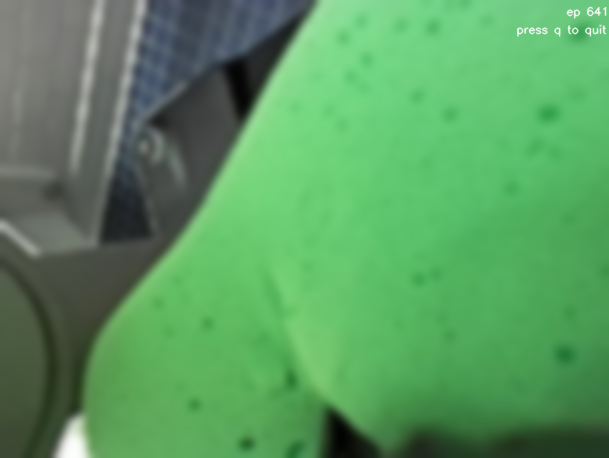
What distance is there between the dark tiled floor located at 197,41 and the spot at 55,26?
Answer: approximately 38.7 cm
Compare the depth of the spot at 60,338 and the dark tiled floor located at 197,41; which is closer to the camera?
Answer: the spot at 60,338
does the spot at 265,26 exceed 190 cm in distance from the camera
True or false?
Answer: false
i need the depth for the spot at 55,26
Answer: approximately 101.0 cm
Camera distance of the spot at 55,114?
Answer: approximately 110.8 cm
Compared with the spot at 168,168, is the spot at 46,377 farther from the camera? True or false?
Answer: false
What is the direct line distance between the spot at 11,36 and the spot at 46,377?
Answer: approximately 110.9 cm
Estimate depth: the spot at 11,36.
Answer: approximately 95.2 cm
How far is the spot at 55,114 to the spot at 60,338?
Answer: approximately 116.7 cm
